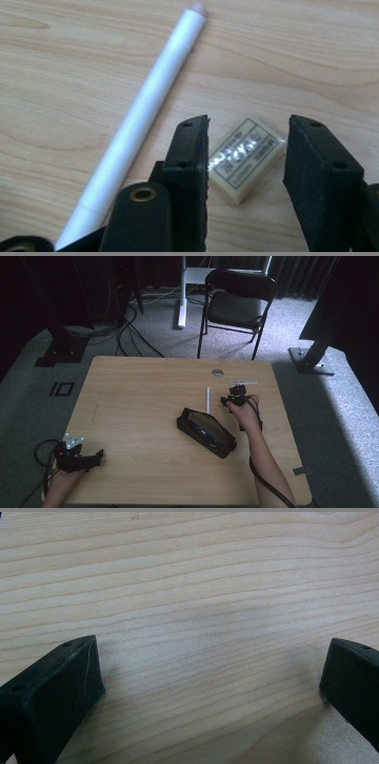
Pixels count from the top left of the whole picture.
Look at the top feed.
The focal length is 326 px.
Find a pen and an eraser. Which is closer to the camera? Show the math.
Pen: at (146, 107), depth ~ 15.3 cm
Eraser: at (247, 158), depth ~ 13.3 cm
Comparison: 13.3 < 15.3
Answer: eraser
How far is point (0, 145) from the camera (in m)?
0.168
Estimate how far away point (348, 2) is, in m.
0.175
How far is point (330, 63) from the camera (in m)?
0.161
